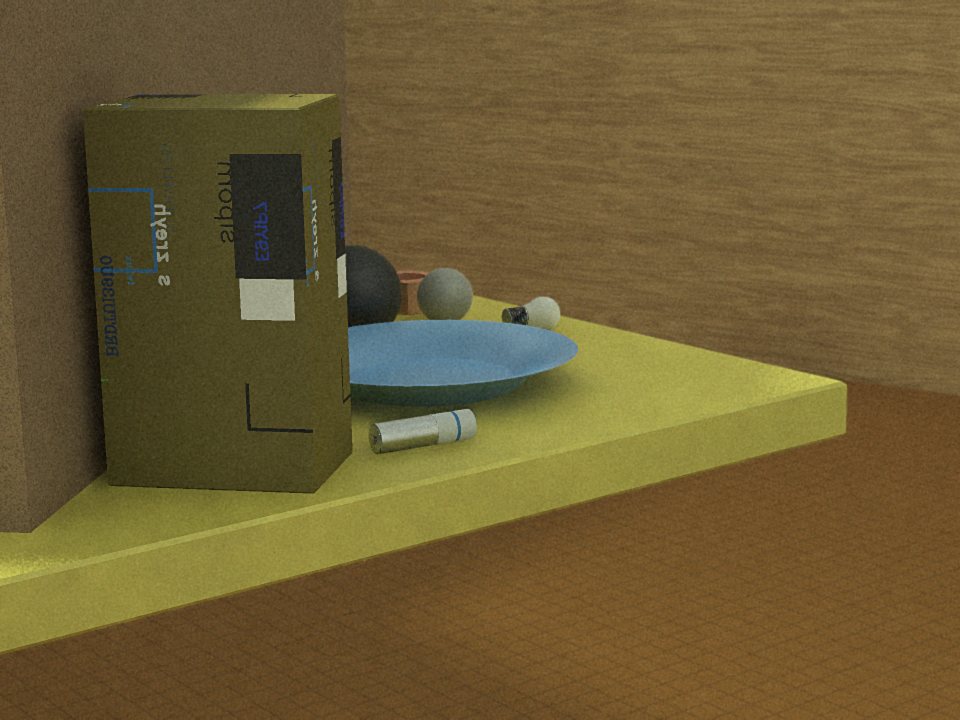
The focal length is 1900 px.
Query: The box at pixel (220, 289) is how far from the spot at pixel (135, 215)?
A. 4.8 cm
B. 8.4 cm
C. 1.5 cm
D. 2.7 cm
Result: A.
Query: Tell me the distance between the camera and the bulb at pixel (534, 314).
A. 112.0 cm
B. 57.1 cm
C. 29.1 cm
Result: A.
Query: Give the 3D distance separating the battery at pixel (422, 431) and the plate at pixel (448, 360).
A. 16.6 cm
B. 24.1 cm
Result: A.
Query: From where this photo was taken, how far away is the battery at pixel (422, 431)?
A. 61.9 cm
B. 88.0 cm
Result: B.
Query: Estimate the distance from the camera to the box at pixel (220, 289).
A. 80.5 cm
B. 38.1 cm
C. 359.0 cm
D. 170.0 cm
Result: A.
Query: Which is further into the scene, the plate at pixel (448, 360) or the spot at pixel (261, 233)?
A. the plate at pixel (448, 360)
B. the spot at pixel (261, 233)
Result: A.
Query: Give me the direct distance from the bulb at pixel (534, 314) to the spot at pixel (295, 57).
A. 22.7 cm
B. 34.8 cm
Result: A.
